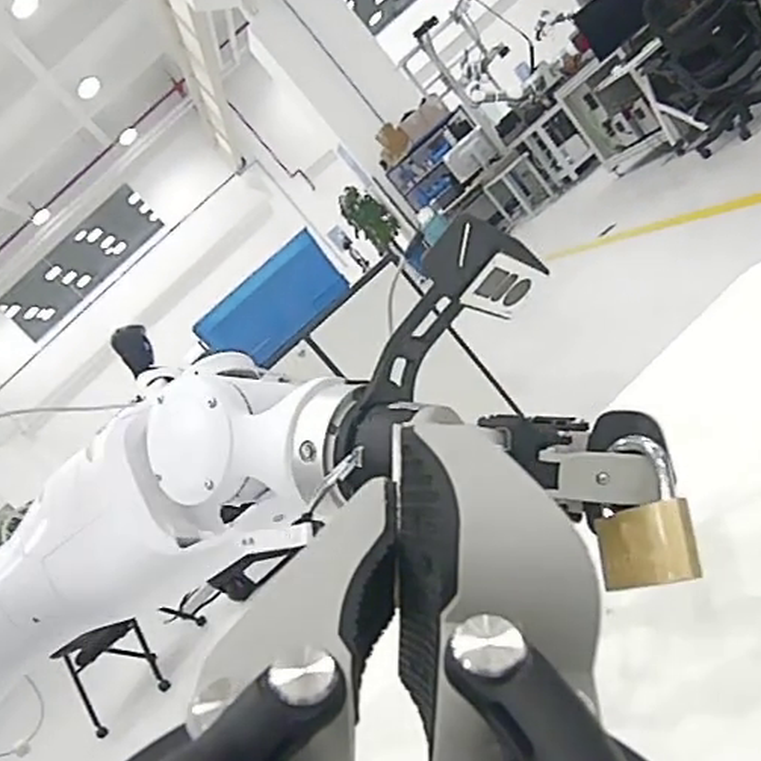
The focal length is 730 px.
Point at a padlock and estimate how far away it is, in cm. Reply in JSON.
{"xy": [649, 539], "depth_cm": 29.8}
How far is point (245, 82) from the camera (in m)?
5.523
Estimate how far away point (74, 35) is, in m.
4.469
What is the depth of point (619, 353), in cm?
275.7
